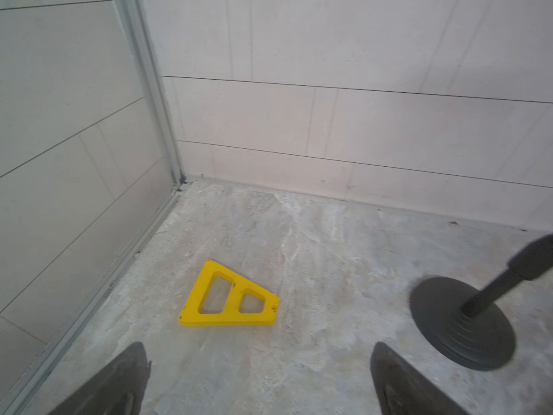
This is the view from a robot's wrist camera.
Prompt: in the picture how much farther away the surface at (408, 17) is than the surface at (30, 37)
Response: The surface at (408, 17) is farther by 8.4 cm.

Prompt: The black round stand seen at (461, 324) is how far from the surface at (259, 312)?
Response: About 25.5 cm apart.

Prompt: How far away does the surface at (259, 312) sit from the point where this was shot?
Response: Maybe 30.8 cm.

